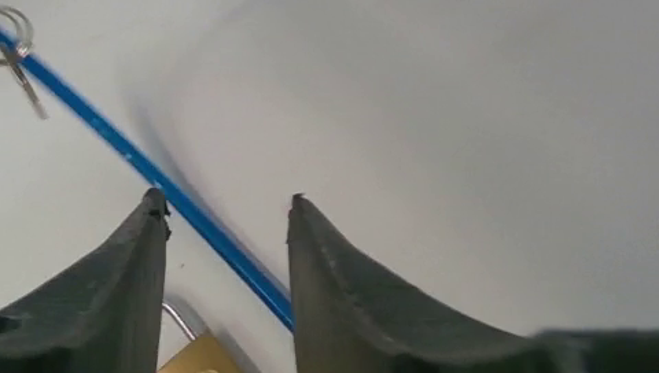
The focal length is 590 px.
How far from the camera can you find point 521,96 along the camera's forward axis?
0.404 metres

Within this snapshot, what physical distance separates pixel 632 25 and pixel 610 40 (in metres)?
0.019

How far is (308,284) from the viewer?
0.107 metres

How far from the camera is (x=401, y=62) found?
16.73 inches

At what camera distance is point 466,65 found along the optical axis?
0.419m

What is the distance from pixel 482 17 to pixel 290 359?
27.0 centimetres

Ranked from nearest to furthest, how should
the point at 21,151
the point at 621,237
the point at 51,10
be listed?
1. the point at 621,237
2. the point at 21,151
3. the point at 51,10

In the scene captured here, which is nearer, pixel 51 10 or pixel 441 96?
pixel 441 96

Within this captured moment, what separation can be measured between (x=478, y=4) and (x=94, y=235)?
31.9 cm

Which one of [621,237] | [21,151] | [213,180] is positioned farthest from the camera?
[21,151]

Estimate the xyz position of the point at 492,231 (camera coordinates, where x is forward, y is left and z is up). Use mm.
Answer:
(370, -93, -25)

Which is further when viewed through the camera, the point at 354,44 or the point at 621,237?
the point at 354,44

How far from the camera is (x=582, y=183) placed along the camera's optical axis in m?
0.377

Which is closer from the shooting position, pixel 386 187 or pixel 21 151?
pixel 386 187

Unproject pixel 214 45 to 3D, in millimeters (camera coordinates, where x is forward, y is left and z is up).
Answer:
(450, 90, 110)

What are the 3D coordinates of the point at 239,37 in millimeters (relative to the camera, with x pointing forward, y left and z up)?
(451, 71, 116)

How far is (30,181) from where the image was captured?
1.367ft

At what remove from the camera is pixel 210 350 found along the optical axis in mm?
341

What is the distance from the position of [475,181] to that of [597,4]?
0.159 m

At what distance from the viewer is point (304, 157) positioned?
403 mm

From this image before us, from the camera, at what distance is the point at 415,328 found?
0.075 m

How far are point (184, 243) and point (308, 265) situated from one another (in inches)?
11.56
